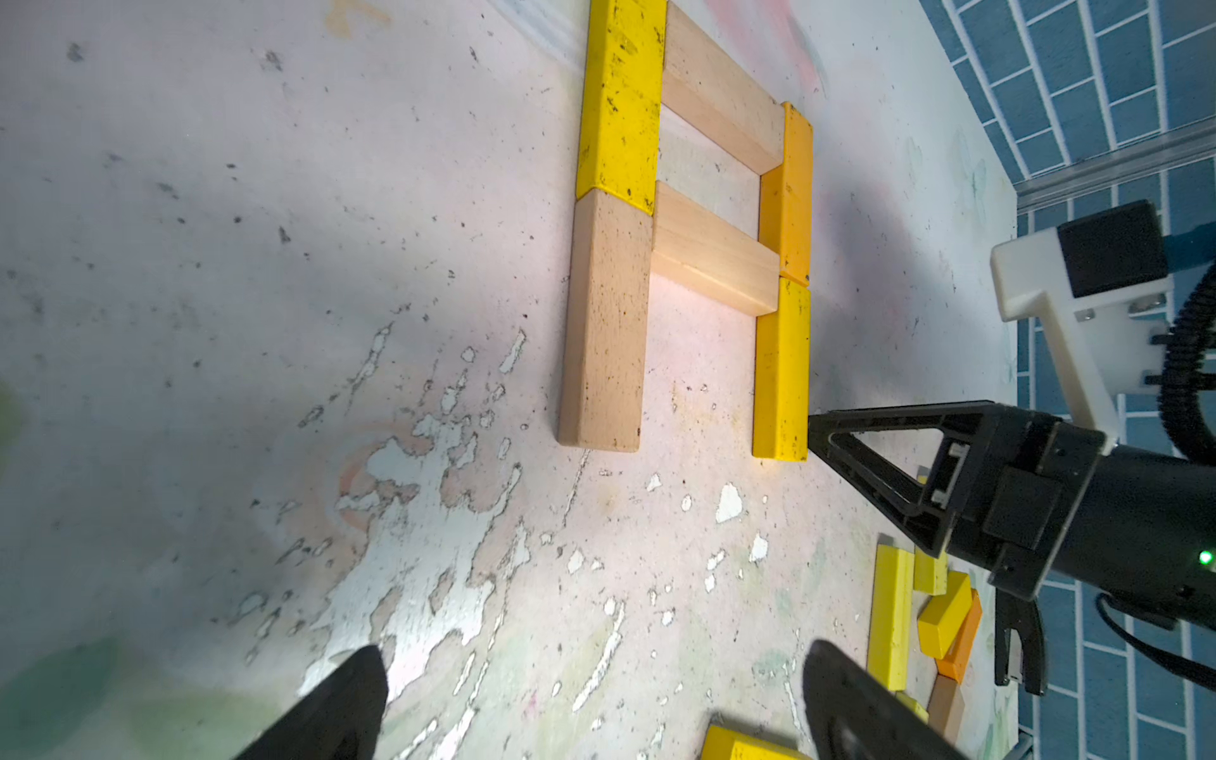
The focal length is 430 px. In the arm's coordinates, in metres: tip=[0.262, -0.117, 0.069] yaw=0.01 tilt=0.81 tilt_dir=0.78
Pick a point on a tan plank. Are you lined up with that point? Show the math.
Tan plank: pixel (707, 254)
Going straight down, the gripper lands at: (490, 579)
Offset right in the image ≈ 0.093 m
Offset up in the image ≈ 0.118 m
Image right, in the arm's axes = (cos(yaw), sin(yaw)) = (cos(0.01), sin(0.01)) = (1.000, 0.010)
Image up, in the arm's axes = (-sin(yaw), cos(yaw)) = (-0.010, 1.000)
Move = offset right · image right + offset up · image up = 0.093 · (1.000, 0.010) + 0.118 · (-0.010, 1.000) = (0.092, 0.119) m
Target = tip + move = (0.262, -0.117) + (0.092, 0.119) = (0.354, 0.002) m
Length of the move = √(0.092² + 0.119²) = 0.150 m
Lined up (within 0.02 m)? 0.150 ≥ 0.02, so no
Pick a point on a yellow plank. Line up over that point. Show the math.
Yellow plank: pixel (787, 183)
Going straight down, the gripper lands at: (490, 579)
Offset right in the image ≈ 0.160 m
Offset up in the image ≈ 0.170 m
Image right, in the arm's axes = (cos(yaw), sin(yaw)) = (cos(0.01), sin(0.01)) = (1.000, 0.010)
Image up, in the arm's axes = (-sin(yaw), cos(yaw)) = (-0.010, 1.000)
Move = offset right · image right + offset up · image up = 0.160 · (1.000, 0.010) + 0.170 · (-0.010, 1.000) = (0.158, 0.172) m
Target = tip + move = (0.262, -0.117) + (0.158, 0.172) = (0.420, 0.055) m
Length of the move = √(0.158² + 0.172²) = 0.234 m
Lined up before the move (within 0.02 m)? 0.234 ≥ 0.02, so no
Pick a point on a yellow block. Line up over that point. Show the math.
Yellow block: pixel (622, 85)
Going straight down, the gripper lands at: (490, 579)
Offset right in the image ≈ 0.046 m
Offset up in the image ≈ 0.171 m
Image right, in the arm's axes = (cos(yaw), sin(yaw)) = (cos(0.01), sin(0.01)) = (1.000, 0.010)
Image up, in the arm's axes = (-sin(yaw), cos(yaw)) = (-0.010, 1.000)
Move = offset right · image right + offset up · image up = 0.046 · (1.000, 0.010) + 0.171 · (-0.010, 1.000) = (0.044, 0.171) m
Target = tip + move = (0.262, -0.117) + (0.044, 0.171) = (0.306, 0.054) m
Length of the move = √(0.044² + 0.171²) = 0.177 m
Lined up before the move (within 0.02 m)? 0.177 ≥ 0.02, so no
